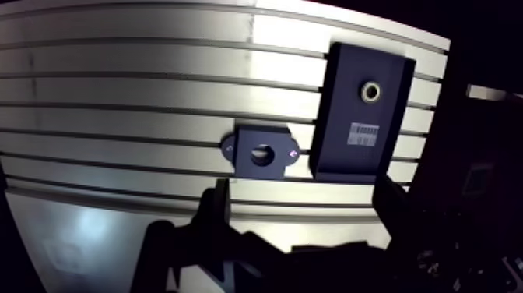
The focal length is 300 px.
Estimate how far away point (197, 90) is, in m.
0.410
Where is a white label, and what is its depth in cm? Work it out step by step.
Location: (363, 132)
Endpoints: (361, 146), (364, 123)
Size in pixels = √((364 - 361)² + (146 - 123)²) = 23 px
Actual size ≈ 3.7 cm
Depth = focal length · actual size / size in pixels = 300 · 3.7 / 23 = 48.3 cm
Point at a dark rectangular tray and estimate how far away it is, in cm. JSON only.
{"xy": [351, 159], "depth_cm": 46.5}
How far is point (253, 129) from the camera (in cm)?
41.8
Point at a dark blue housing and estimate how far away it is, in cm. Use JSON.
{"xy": [261, 155], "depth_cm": 45.5}
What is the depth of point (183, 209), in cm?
49.6
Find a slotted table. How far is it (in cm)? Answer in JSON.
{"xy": [117, 102], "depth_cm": 40.8}
